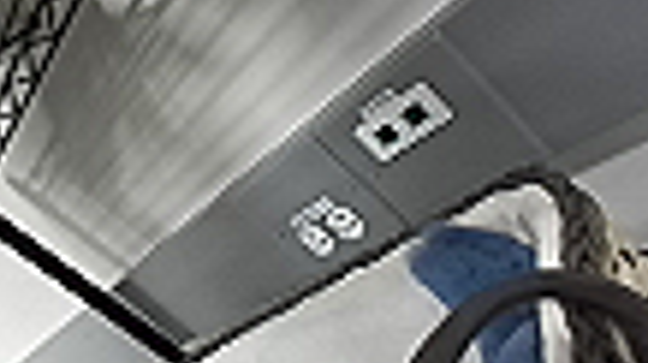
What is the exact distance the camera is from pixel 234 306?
23.53 inches

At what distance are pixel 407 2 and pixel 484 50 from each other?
7.3cm

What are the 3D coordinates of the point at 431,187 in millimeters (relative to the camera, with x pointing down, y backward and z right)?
(5, -387, 79)

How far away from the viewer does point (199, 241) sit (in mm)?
549

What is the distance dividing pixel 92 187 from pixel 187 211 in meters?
0.131

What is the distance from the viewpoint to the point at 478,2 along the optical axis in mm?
295

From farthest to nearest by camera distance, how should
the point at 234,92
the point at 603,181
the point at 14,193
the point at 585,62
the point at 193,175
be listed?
1. the point at 14,193
2. the point at 193,175
3. the point at 234,92
4. the point at 603,181
5. the point at 585,62

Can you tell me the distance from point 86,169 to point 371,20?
15.69 inches

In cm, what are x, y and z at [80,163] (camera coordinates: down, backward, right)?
(-2.1, -59.8, -28.2)

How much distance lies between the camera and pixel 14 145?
24.42 inches

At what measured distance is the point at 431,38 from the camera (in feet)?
1.043

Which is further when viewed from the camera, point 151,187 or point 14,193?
point 14,193

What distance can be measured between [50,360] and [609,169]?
0.919 metres

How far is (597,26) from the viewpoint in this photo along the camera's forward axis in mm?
281

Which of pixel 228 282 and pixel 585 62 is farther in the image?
pixel 228 282

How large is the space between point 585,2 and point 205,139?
346mm

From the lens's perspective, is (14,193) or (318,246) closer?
(318,246)

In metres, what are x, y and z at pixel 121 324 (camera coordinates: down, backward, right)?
(0.182, -0.657, -0.258)

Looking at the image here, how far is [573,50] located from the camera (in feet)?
0.962

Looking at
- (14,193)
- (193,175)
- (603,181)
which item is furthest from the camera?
(14,193)

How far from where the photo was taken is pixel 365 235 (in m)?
0.443

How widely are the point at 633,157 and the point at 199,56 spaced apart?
0.348 metres

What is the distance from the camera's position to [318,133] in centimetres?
39.5
